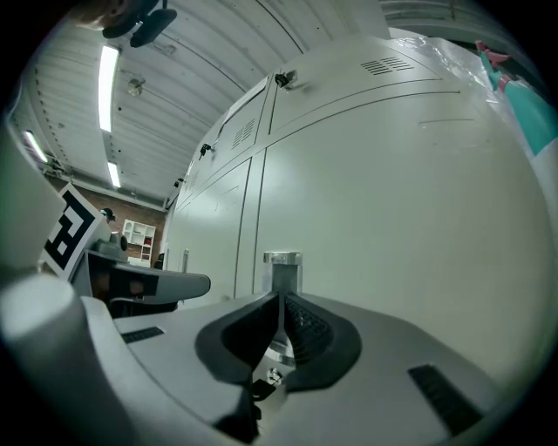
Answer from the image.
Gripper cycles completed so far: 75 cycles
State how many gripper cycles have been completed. 75 cycles
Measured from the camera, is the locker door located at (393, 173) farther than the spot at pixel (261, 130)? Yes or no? no
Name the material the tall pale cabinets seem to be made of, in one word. Metal
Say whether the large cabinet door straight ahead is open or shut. Shut
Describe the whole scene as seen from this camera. A gripper with black fingertips points towards a row of tall, pale cabinets with vents near the top. Long strip lights hang from a white ribbed ceiling, and a black-and-white square marker is on the left. Further back on the left are a brick wall and a white shelf unit.
